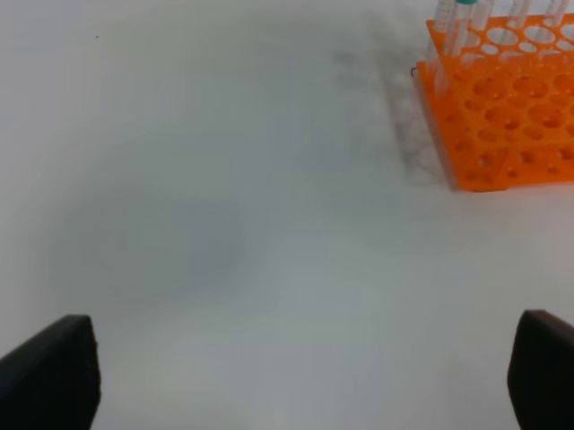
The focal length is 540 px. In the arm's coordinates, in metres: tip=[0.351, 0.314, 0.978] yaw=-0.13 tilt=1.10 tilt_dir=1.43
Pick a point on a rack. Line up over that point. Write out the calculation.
Rack: at (510, 107)
Spot straight below the gripper: below the image
Gap right in the image ≈ 0.161 m
Gap up in the image ≈ 0.259 m
Image right, in the arm's axes = (cos(yaw), sin(yaw)) = (cos(-0.13), sin(-0.13)) = (0.992, -0.130)
Image up, in the arm's axes = (-sin(yaw), cos(yaw)) = (0.130, 0.992)
Move = gap right * image right + gap up * image up = 0.161 * (0.992, -0.130) + 0.259 * (0.130, 0.992) = (0.193, 0.236) m
New position = tip + move = (0.351, 0.314) + (0.193, 0.236) = (0.544, 0.550) m
Distance to move = sqrt(0.193^2 + 0.236^2) = 0.305 m
Lined up before moving (within 0.02 m)? 0.305 >= 0.02, so no
